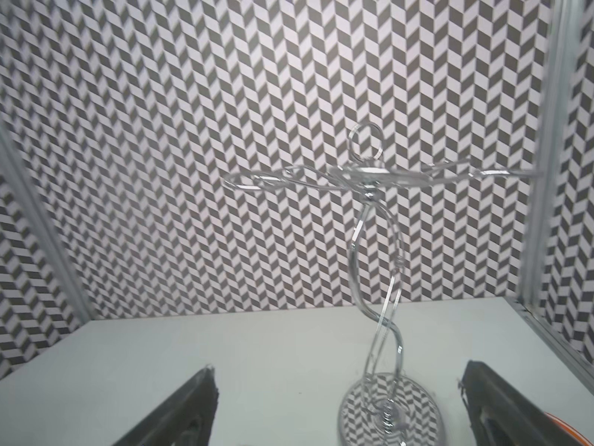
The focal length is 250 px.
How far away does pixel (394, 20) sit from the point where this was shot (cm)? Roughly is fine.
45 cm.
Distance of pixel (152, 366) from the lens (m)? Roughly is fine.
0.51 m.
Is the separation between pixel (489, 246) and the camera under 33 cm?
Nope.
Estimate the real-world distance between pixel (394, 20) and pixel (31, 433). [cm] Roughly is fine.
88 cm.
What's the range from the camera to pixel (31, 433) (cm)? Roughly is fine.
42 cm.
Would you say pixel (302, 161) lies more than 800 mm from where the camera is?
Nope.
